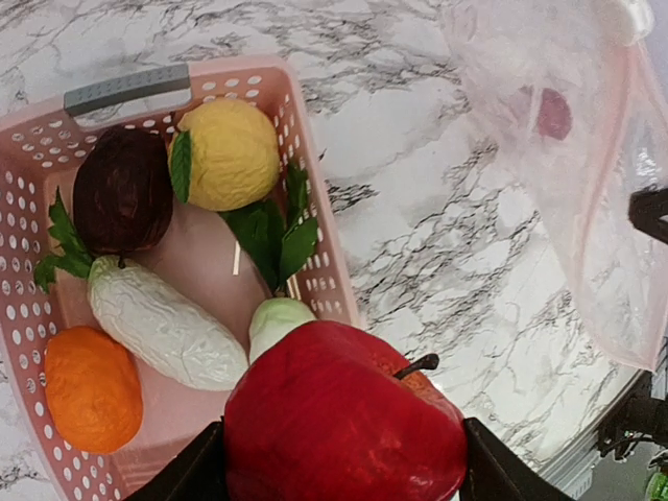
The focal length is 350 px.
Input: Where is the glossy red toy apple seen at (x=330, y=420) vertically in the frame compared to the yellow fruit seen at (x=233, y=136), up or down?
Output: down
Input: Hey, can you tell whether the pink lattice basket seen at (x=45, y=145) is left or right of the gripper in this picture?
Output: left
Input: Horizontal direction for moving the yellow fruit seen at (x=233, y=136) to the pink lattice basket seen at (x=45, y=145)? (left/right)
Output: left
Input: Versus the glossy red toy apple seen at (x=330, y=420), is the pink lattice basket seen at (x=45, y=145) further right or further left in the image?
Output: left
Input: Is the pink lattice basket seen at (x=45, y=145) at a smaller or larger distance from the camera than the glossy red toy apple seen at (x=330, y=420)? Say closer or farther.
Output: farther
